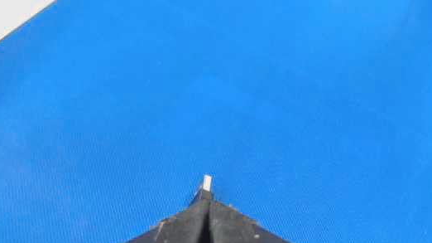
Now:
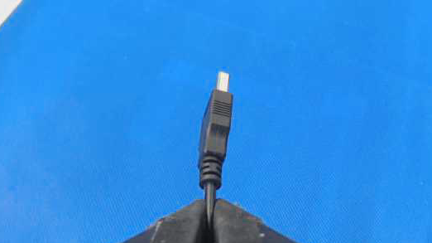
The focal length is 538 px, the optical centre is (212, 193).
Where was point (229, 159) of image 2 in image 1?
[246, 175]
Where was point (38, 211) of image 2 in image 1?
[53, 185]
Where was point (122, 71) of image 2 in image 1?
[155, 74]
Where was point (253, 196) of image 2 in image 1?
[265, 213]
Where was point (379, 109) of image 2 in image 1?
[392, 159]
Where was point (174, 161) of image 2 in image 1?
[193, 165]
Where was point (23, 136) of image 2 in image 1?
[49, 113]
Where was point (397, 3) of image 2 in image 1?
[418, 70]
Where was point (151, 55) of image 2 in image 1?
[184, 66]
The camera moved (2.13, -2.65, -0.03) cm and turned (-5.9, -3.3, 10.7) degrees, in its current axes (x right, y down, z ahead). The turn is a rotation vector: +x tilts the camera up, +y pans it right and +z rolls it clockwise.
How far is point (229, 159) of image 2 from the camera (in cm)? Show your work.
Same point in image 1: (246, 175)
Lens distortion: small
Corrected for the turn = (246, 175) rotated by (5.9, 3.3, -10.7) degrees = (268, 110)
Parallax in y = 110 − 159 = -49 px
Pixels from centre = 110 − 193 = -83 px
Depth = (focal length × move down − pixels from centre × move ahead) ÷ parallax = (538 × (-2.65) − (-83) × (-0.03)) ÷ (-49) = (-1425.7 − 2.49) ÷ (-49) = -1428.19 ÷ (-49) = 29.1 cm
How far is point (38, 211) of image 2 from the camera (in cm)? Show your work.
Same point in image 1: (53, 185)
Lens distortion: small
Corrected for the turn = (53, 185) rotated by (5.9, 3.3, -10.7) degrees = (82, 157)
Parallax in y = 157 − 211 = -54 px
Pixels from centre = 157 − 193 = -36 px
Depth = (focal length × move down − pixels from centre × move ahead) ÷ parallax = (538 × (-2.65) − (-36) × (-0.03)) ÷ (-54) = (-1425.7 − 1.08) ÷ (-54) = -1426.78 ÷ (-54) = 26.4 cm
